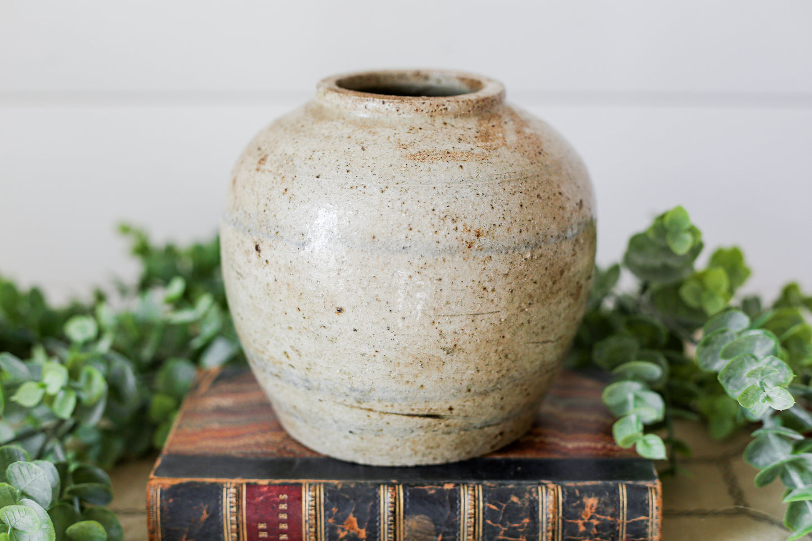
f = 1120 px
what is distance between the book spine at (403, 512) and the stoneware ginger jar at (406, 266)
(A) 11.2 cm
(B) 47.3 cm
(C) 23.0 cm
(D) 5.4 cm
(A)
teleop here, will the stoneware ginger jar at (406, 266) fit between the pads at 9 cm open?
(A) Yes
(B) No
(B)
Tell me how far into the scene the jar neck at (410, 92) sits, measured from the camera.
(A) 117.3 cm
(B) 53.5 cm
(B)
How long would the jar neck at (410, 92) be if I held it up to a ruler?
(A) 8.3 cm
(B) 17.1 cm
(A)
